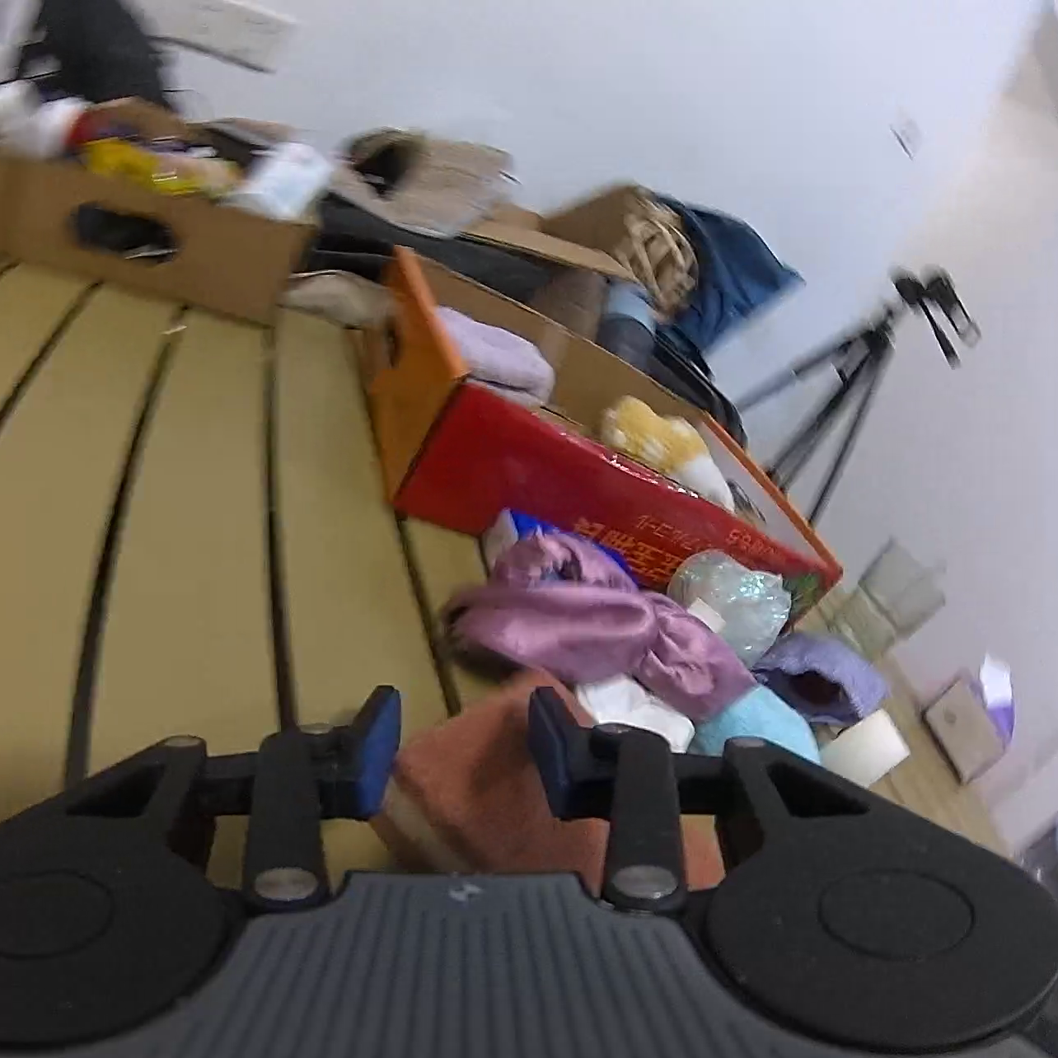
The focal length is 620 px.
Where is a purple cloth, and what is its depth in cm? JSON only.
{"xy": [558, 608], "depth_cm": 20.6}
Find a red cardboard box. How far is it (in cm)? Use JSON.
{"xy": [466, 455], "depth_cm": 25.8}
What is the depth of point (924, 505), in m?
1.635
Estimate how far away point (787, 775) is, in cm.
8.3
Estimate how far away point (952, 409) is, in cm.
151.4
